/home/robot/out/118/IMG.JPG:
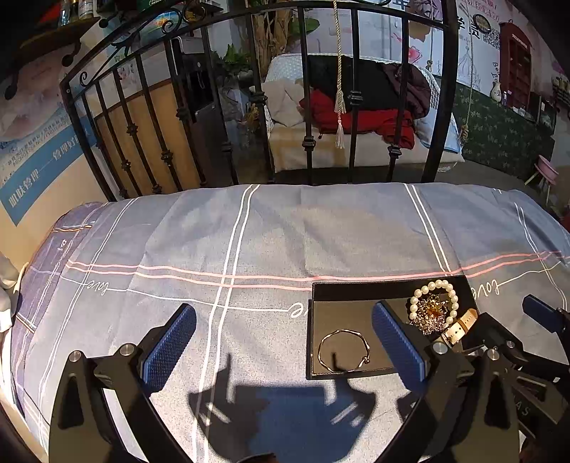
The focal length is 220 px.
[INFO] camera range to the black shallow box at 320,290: 229 millimetres
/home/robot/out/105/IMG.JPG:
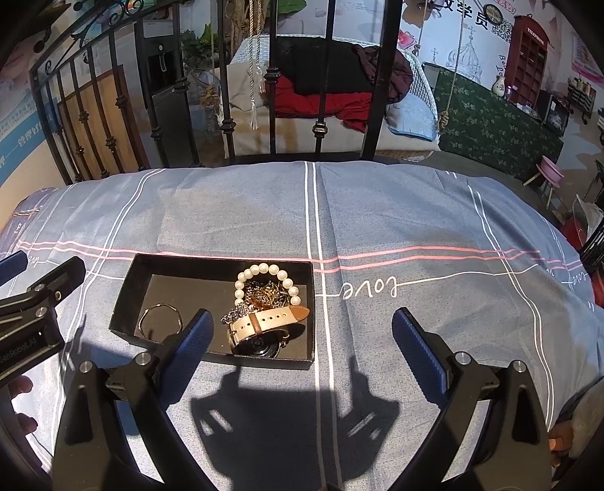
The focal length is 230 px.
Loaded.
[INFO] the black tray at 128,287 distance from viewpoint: 194 millimetres
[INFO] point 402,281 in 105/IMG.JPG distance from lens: 239 millimetres
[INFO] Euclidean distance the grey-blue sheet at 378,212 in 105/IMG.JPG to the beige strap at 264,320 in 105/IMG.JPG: 223 millimetres
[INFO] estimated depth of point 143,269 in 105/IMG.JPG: 223 millimetres
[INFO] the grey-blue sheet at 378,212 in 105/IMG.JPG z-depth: 311 millimetres
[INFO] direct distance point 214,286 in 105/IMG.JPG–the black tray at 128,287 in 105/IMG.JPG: 99 millimetres
